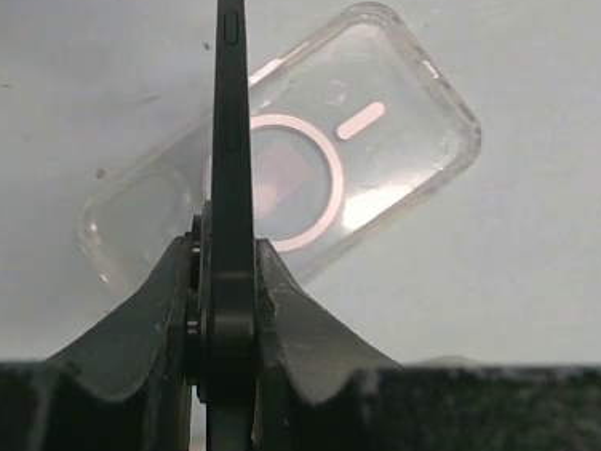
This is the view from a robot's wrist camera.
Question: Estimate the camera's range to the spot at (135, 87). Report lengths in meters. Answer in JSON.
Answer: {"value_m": 0.248}

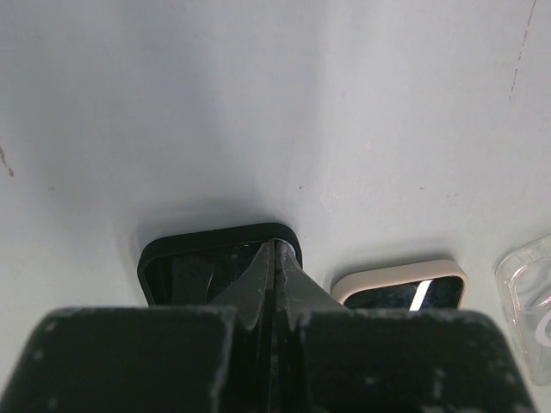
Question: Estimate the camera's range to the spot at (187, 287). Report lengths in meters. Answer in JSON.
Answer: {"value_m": 0.157}

